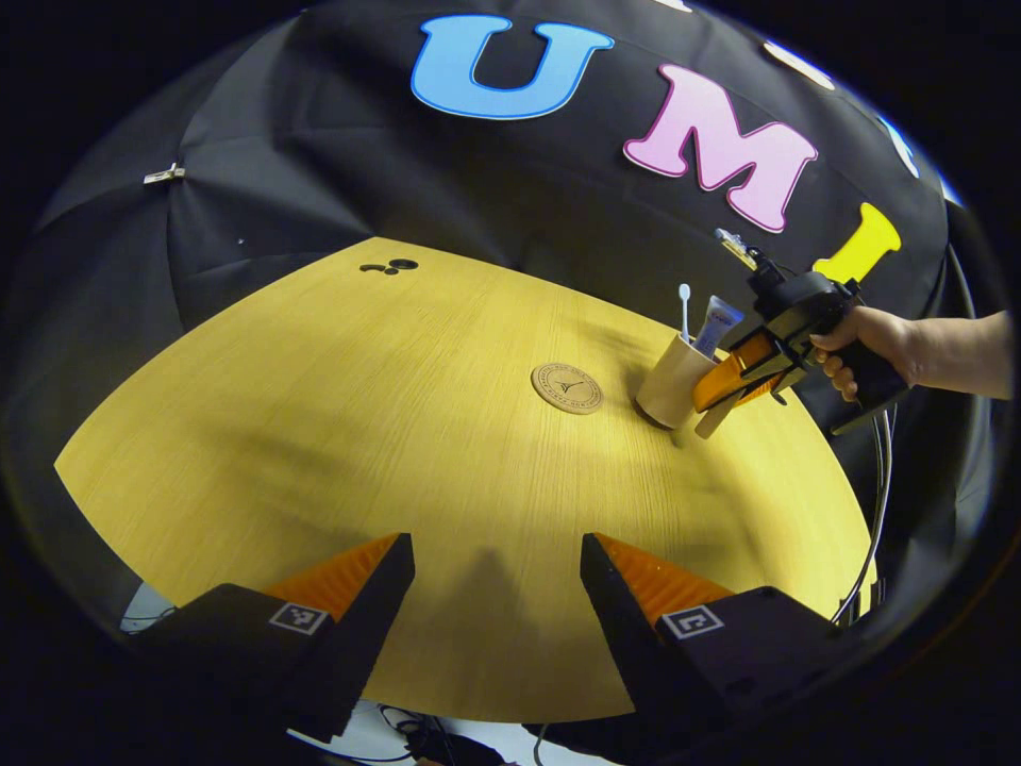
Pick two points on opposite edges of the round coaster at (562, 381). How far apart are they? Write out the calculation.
True size ≈ 8.9 cm
Edge pixels: (533, 371), (600, 404)
Size in the image = √((600 − 533)² + (404 − 371)²) = 75 px
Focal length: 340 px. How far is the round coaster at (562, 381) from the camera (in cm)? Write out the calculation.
Depth = focal length × true size / size in the image = 340 × 8.9 / 75 = 40.3 cm
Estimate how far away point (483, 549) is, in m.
0.212
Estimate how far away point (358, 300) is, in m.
0.415
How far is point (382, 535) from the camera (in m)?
0.198
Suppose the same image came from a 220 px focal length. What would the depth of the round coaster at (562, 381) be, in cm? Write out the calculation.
Depth = focal length × true size / size in the image = 220 × 8.9 / 75 = 26.1 cm
